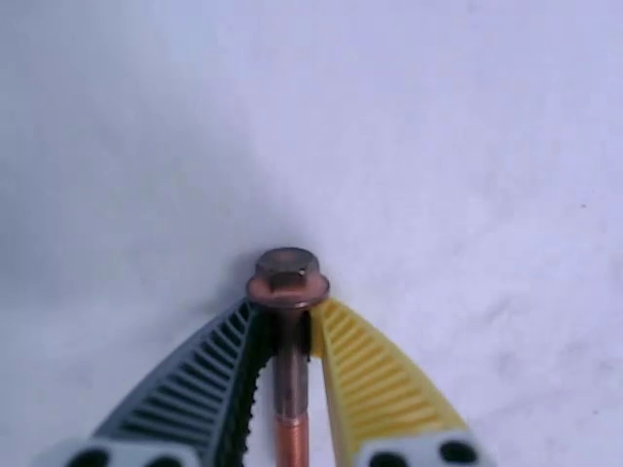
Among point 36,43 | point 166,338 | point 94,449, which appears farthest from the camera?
point 166,338

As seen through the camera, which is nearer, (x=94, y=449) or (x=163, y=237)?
(x=94, y=449)

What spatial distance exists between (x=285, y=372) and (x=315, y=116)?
0.067 m

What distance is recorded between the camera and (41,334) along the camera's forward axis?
0.385 feet

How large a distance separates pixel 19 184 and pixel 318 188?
2.81 inches

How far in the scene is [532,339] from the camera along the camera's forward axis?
0.128 metres

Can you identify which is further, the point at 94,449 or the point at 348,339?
the point at 348,339

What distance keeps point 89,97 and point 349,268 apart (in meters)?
0.075

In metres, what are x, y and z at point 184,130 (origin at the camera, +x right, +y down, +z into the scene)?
(-0.030, -0.024, 0.103)

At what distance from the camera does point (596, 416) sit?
0.135m

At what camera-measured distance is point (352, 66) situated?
0.332ft

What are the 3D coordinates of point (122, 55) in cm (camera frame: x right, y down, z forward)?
(-4.2, -4.0, 9.8)

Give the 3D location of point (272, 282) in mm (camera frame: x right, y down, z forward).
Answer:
(-10, 12, 109)

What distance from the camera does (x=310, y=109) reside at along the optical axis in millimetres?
103

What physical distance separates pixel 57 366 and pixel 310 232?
79mm

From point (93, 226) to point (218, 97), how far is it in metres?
0.044

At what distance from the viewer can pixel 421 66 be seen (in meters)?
0.102

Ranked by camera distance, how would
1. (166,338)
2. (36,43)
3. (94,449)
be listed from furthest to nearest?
(166,338) → (36,43) → (94,449)

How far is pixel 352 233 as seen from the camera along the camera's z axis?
11.3 centimetres

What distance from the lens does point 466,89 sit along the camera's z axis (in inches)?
4.08

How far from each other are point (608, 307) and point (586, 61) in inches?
2.73

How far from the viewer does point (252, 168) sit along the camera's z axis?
0.350 feet
